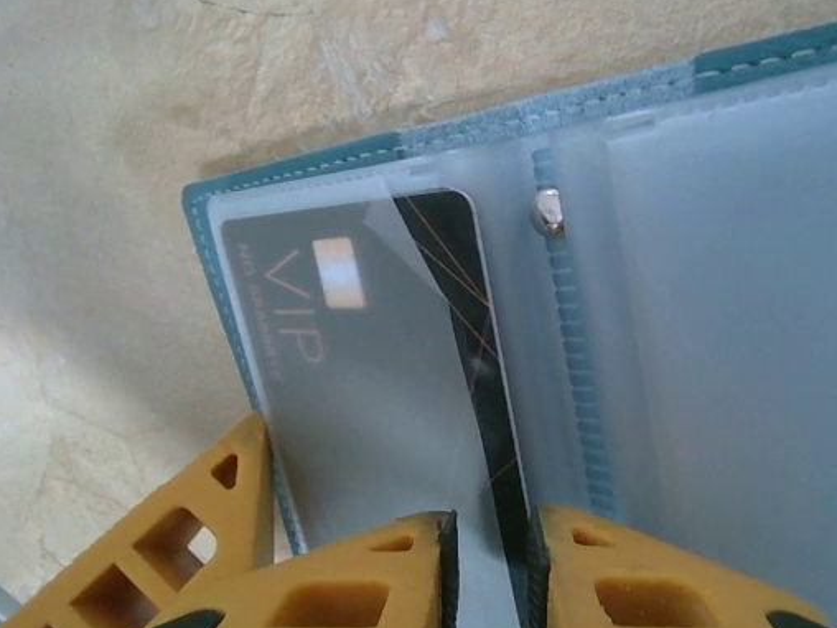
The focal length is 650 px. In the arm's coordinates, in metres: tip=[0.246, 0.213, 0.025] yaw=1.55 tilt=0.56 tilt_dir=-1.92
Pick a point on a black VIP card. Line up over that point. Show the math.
Black VIP card: pixel (364, 299)
Where the gripper would land: (523, 506)
Gap right in the image: about -0.028 m
Gap up in the image: about 0.030 m
Image right, in the arm's axes = (cos(yaw), sin(yaw)) = (cos(1.55), sin(1.55)) = (0.021, 1.000)
Image up, in the arm's axes = (-sin(yaw), cos(yaw)) = (-1.000, 0.021)
Move = gap right * image right + gap up * image up = -0.028 * (0.021, 1.000) + 0.030 * (-1.000, 0.021) = (-0.031, -0.027) m
Goal = tip + move = (0.246, 0.213) + (-0.031, -0.027) = (0.215, 0.186) m
Distance to move = sqrt((-0.031)^2 + (-0.027)^2) = 0.041 m
Lined up before the move (within 0.02 m)? 0.041 >= 0.02, so no
